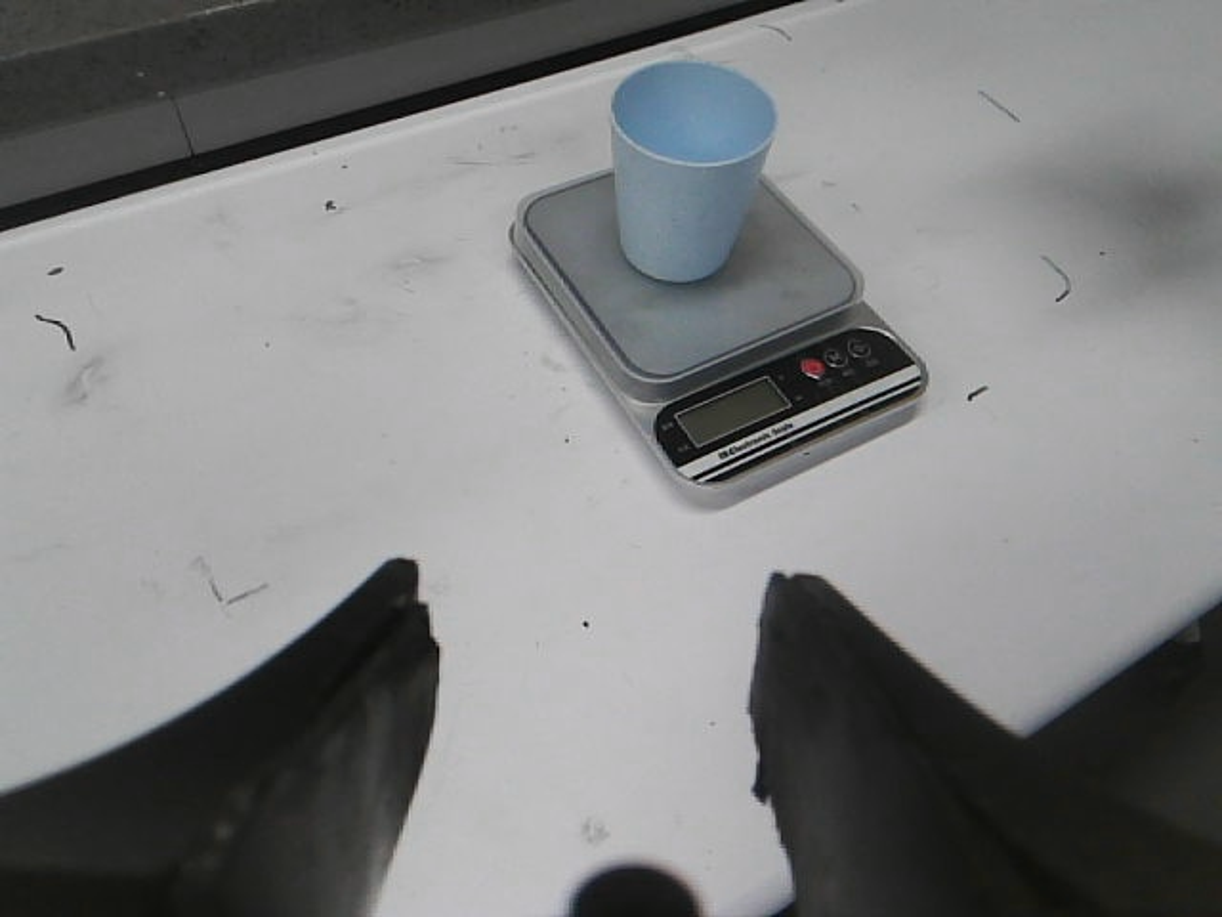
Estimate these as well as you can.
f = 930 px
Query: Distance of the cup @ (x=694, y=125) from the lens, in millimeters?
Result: 454 mm
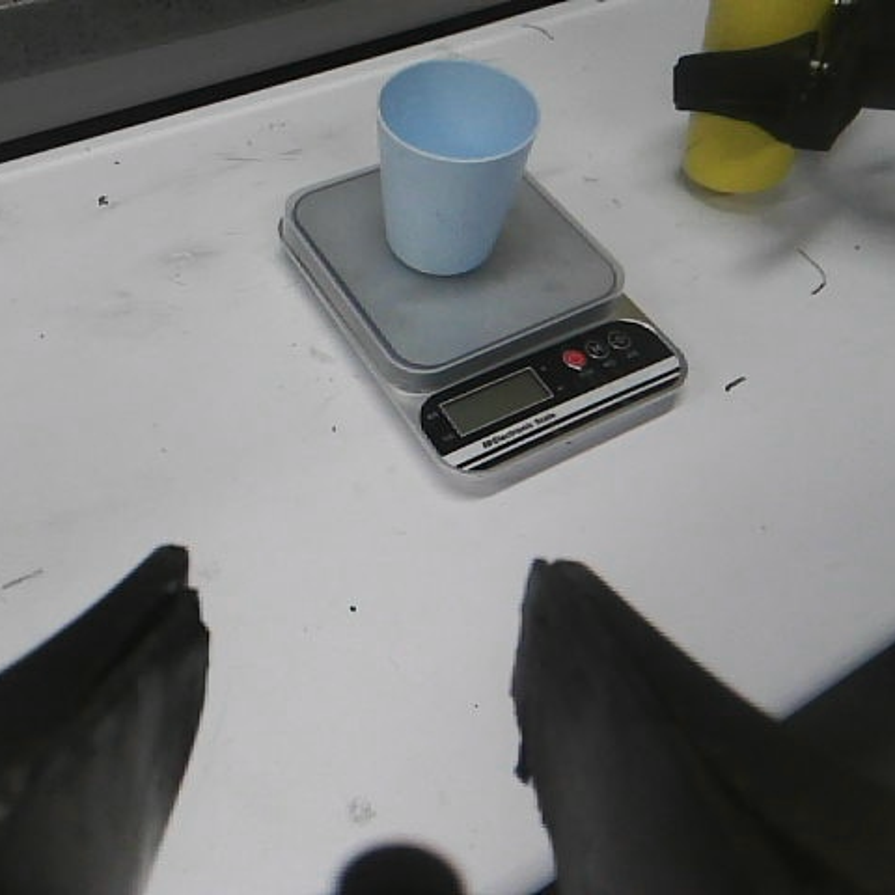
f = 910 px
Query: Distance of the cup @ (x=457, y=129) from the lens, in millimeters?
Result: 456 mm
